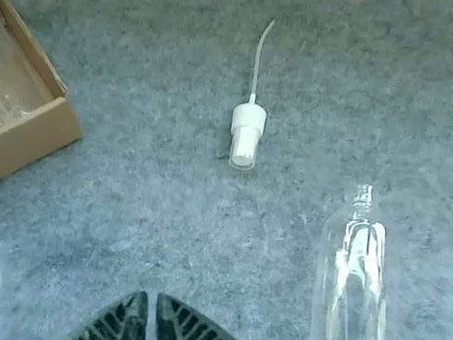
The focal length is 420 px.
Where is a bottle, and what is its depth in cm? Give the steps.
Pixel: (353, 302)
Endpoints: (316, 284), (394, 286)
Size in the image = √((394 − 316)² + (286 − 284)²) = 78 px
True size ≈ 4.4 cm
Depth = focal length × true size / size in the image = 420 × 4.4 / 78 = 23.7 cm
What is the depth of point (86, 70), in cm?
33.5
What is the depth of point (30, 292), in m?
0.258
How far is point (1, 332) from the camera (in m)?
0.249
